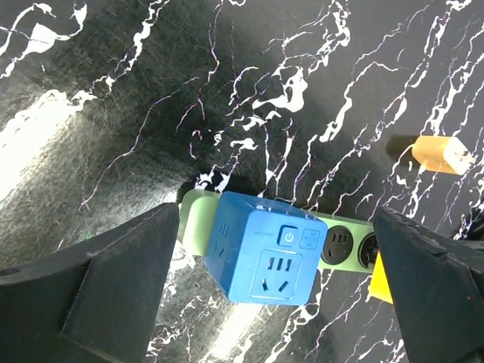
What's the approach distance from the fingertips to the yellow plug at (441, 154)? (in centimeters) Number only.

15.4

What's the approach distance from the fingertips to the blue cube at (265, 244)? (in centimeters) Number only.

1.9

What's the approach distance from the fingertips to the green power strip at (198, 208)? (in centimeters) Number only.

5.8

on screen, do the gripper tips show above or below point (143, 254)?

above

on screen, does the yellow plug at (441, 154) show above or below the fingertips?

above

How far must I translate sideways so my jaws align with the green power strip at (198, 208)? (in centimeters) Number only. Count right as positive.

-5.8

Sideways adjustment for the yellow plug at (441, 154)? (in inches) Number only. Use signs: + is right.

6.4

